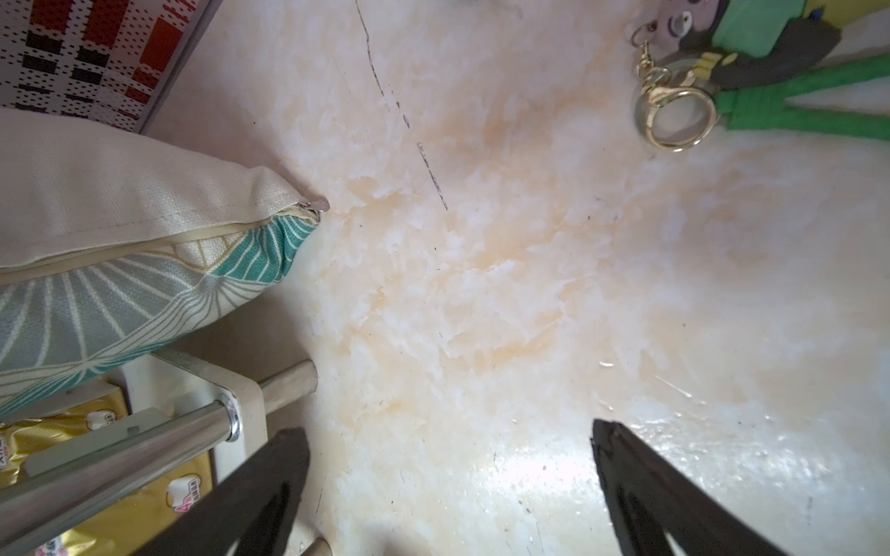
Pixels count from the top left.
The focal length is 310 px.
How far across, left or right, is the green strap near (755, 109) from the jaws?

Right by 11 centimetres.

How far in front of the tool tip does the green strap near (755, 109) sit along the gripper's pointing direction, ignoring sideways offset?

6 centimetres.

